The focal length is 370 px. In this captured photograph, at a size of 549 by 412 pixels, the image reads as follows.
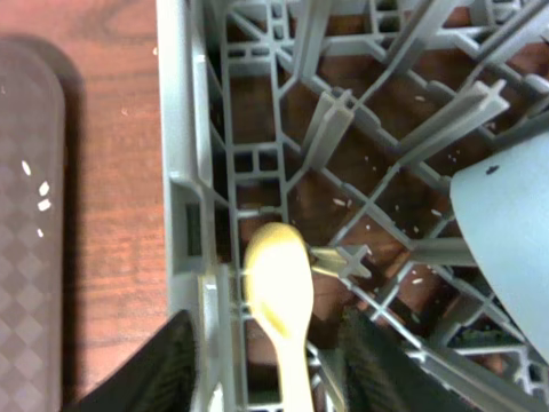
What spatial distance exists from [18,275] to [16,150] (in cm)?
7.3

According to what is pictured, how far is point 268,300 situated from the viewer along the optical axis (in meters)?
0.168

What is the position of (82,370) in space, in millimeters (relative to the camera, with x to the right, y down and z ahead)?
(-106, 91, 200)

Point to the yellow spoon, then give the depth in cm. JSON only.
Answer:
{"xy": [281, 285], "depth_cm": 16.9}

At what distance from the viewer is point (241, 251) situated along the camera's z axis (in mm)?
200

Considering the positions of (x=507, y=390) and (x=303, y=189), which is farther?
(x=303, y=189)

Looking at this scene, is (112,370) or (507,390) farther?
(112,370)

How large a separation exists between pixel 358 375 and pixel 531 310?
0.263 ft

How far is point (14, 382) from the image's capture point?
0.196 m

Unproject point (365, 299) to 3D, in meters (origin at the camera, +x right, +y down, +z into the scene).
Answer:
(0.048, 0.049, 0.198)

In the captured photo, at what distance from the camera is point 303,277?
0.170 metres

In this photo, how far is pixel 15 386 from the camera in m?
0.196

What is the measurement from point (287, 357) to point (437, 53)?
0.194 m

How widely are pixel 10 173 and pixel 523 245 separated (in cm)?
25.4

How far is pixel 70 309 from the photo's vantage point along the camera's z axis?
0.204 m

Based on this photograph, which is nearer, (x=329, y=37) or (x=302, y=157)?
(x=302, y=157)

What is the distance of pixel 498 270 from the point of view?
0.122 metres

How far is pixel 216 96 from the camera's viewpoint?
0.202m
